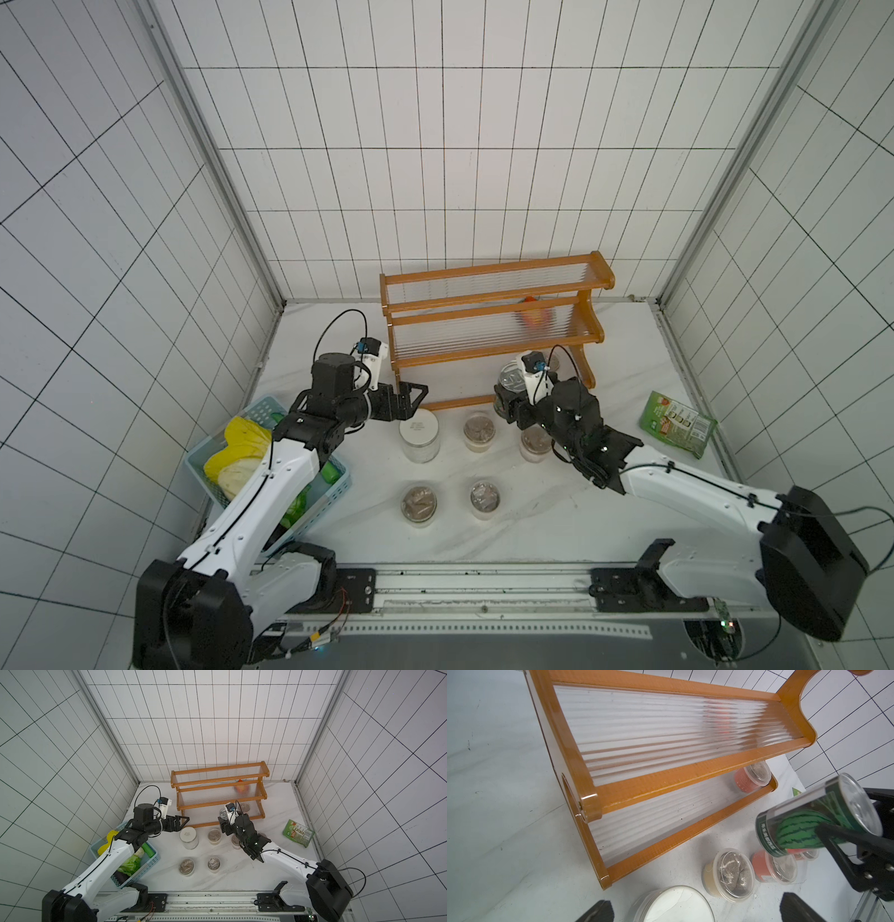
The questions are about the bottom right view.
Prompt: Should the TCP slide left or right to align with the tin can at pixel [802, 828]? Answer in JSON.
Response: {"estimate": "right"}

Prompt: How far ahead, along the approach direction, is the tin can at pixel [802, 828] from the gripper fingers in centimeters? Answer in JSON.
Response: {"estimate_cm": 10.3}

